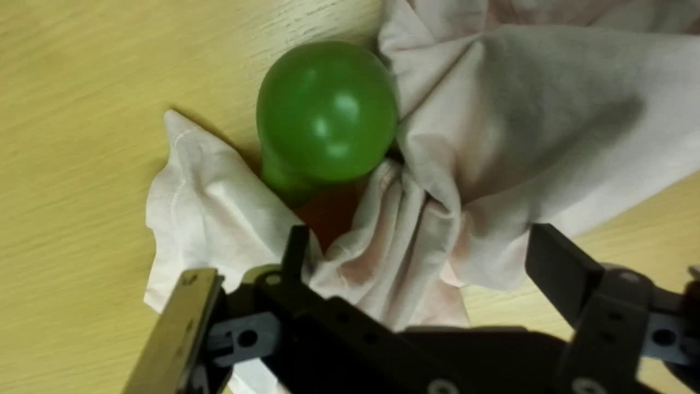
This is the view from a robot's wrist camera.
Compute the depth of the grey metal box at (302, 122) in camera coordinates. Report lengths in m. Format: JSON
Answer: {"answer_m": null}
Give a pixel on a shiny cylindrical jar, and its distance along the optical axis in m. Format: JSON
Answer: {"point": null, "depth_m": null}
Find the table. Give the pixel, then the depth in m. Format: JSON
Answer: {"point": [82, 180], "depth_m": 0.258}
